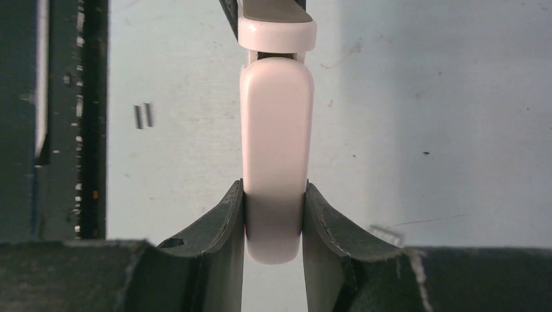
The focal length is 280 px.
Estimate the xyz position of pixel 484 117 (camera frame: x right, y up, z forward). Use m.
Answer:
(0.177, 0.033, 0.238)

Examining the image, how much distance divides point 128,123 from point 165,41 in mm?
96

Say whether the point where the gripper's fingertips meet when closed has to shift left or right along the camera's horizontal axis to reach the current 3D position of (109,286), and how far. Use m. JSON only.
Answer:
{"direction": "left", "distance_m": 0.018}

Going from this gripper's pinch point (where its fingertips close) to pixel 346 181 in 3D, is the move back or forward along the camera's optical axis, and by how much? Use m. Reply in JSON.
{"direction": "forward", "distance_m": 0.109}

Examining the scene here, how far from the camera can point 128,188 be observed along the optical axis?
0.301m

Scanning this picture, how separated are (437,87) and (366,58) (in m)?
0.066

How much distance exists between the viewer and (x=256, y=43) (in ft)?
0.322

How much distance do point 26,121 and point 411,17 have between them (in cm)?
42.7

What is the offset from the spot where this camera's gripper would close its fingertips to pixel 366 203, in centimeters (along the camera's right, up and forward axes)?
(8.1, -2.6, 10.5)

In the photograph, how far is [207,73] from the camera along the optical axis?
287 mm

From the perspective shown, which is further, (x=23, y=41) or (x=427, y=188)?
(x=23, y=41)

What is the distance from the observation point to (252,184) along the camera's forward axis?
0.120 metres

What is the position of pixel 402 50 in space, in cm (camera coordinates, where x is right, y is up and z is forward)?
(11.2, 9.6, 25.2)

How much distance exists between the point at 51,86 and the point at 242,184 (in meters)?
0.324

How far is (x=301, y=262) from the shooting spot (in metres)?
0.264

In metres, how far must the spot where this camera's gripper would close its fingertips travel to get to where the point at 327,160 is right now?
0.123

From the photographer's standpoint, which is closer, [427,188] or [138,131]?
[427,188]

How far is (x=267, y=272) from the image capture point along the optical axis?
270 mm

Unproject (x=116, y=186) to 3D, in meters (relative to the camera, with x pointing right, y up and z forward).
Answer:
(-0.177, -0.033, 0.304)

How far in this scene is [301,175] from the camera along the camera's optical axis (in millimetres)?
120

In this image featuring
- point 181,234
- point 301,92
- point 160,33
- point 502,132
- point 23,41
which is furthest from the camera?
point 23,41

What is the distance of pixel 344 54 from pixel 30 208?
383mm

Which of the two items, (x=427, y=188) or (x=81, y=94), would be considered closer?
(x=427, y=188)

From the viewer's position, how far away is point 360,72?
0.259 meters

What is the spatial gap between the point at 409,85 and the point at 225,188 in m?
0.197

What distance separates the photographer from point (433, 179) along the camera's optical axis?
24.4 centimetres

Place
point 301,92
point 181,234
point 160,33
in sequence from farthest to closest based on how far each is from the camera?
point 160,33 > point 301,92 > point 181,234
